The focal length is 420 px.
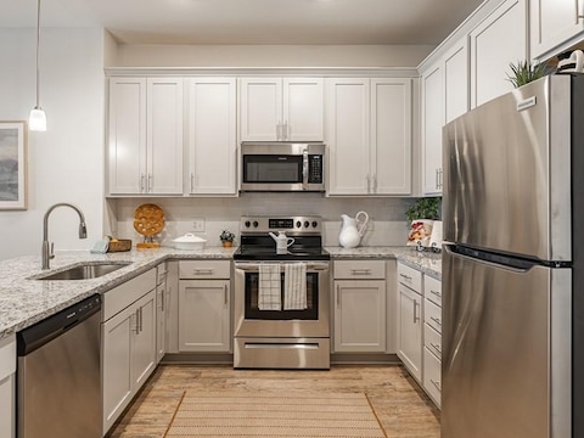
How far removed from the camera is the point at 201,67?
357cm

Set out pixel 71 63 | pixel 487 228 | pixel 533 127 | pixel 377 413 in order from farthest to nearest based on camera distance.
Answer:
pixel 71 63, pixel 377 413, pixel 487 228, pixel 533 127

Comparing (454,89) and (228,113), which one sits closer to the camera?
(454,89)

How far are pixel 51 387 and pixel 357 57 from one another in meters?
3.46

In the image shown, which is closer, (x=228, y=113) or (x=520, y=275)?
(x=520, y=275)

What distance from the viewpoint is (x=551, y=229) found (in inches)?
47.8

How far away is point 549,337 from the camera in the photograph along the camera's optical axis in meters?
1.23

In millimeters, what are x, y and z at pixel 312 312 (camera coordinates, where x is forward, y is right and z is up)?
(3261, 153, -717)

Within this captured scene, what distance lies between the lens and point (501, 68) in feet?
7.39

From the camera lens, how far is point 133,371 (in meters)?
2.52

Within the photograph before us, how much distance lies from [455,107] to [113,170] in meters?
2.76

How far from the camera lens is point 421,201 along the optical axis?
12.5 ft

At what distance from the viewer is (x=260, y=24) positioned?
11.1 feet

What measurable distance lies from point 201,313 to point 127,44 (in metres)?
2.53

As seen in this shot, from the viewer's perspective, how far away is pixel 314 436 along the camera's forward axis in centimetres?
234

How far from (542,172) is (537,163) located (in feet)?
0.10

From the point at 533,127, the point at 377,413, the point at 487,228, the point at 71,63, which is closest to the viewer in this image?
the point at 533,127

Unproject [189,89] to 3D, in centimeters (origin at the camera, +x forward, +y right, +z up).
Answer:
(356, -89, 112)

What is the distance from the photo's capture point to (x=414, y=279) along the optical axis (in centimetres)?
292

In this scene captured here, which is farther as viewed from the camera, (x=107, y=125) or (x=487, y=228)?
(x=107, y=125)

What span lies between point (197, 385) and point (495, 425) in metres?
2.11

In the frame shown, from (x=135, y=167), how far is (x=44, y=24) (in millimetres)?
1359

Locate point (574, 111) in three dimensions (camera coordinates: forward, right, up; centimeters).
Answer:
(121, 80, 31)
